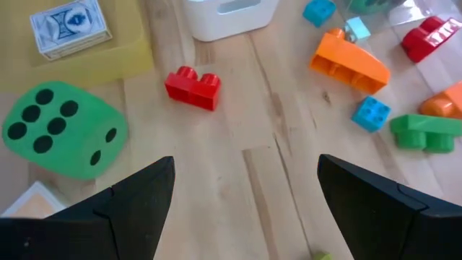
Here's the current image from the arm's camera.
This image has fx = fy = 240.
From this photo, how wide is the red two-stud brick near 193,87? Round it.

0.04 metres.

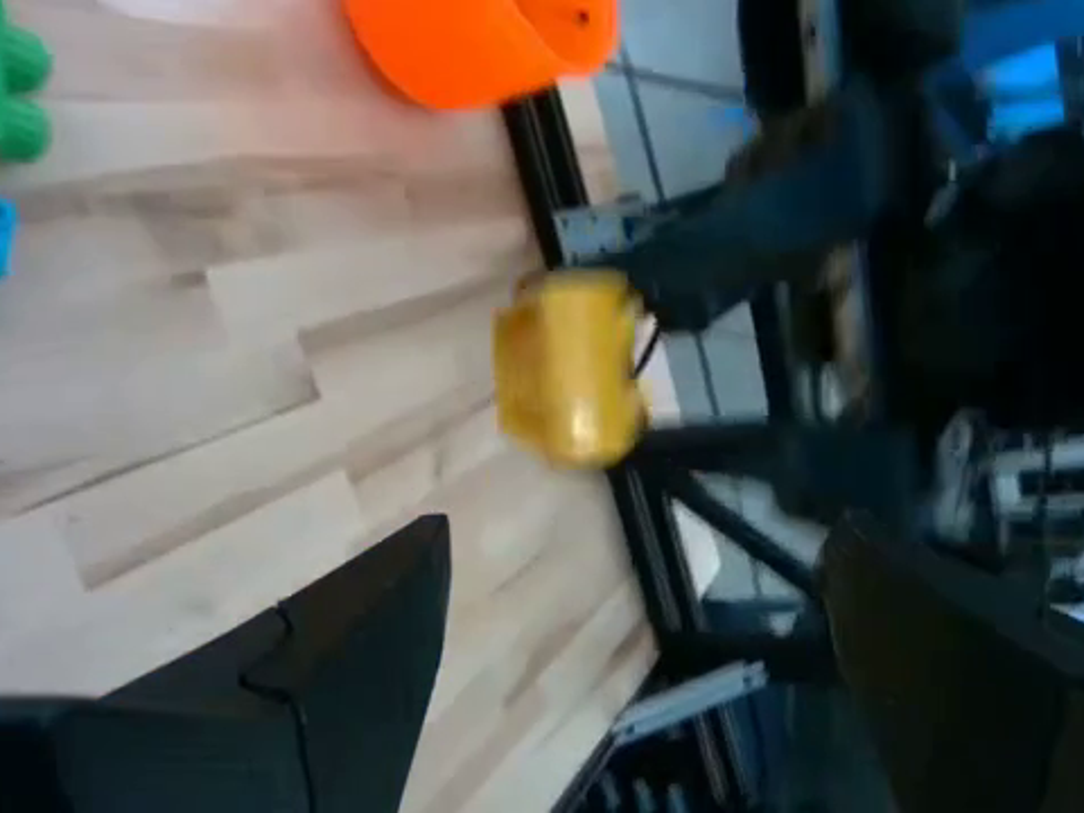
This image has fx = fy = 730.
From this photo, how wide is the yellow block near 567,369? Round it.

0.03 metres.

